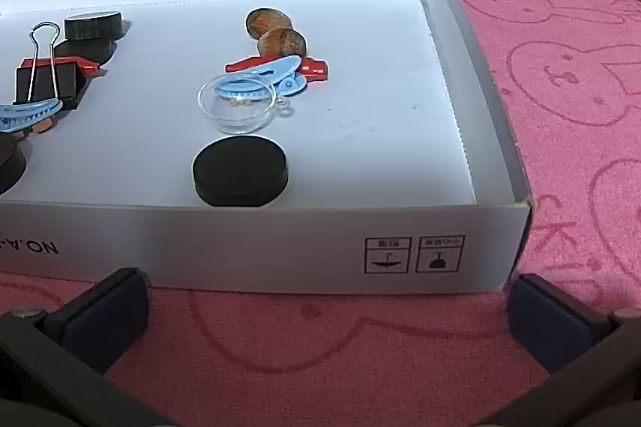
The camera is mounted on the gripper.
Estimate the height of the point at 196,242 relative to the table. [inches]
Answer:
0.9 inches
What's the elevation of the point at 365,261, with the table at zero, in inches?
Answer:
0.7 inches
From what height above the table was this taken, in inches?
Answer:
5.2 inches
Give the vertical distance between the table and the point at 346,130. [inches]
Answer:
0.0 inches
